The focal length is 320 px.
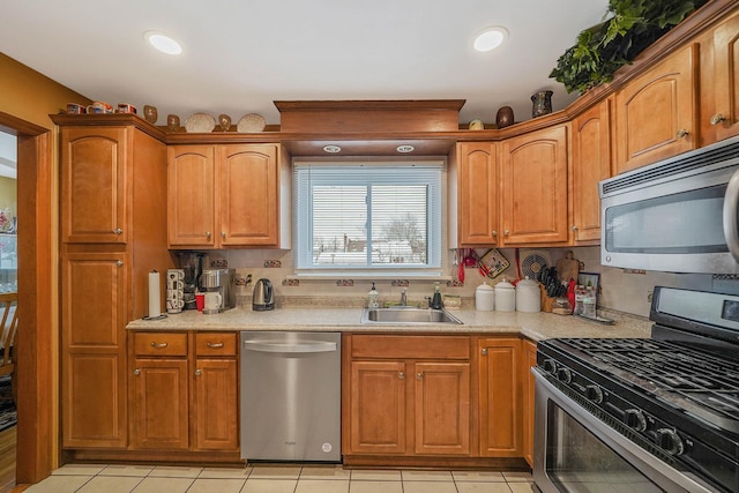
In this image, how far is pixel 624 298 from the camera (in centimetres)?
202

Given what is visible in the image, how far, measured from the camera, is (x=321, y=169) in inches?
107

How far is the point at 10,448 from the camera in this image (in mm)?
2256

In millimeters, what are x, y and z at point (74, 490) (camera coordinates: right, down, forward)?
(-1699, 1403, 1870)

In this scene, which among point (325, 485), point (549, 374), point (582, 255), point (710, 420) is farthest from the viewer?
point (582, 255)

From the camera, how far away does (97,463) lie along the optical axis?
208 cm

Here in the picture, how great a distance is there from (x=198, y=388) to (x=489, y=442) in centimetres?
183

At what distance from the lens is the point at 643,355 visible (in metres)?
1.36

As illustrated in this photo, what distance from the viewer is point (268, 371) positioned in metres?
2.01

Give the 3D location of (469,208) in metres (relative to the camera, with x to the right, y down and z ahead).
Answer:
(0.71, -0.27, 2.32)

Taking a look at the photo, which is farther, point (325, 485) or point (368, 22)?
point (325, 485)

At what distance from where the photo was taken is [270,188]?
2.38 meters

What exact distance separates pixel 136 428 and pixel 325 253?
1695mm

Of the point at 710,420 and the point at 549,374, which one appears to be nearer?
the point at 710,420

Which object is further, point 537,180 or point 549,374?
point 537,180

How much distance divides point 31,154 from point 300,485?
8.45 feet

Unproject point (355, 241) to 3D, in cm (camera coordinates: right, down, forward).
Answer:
(-12, -4, 277)

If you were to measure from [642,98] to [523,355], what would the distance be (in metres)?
1.45

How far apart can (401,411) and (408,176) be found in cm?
177

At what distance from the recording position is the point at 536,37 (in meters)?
1.66

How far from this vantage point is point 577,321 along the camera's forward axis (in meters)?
2.05

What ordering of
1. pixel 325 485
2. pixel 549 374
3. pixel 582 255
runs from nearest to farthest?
pixel 549 374 < pixel 325 485 < pixel 582 255

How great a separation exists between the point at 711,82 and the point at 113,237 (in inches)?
121
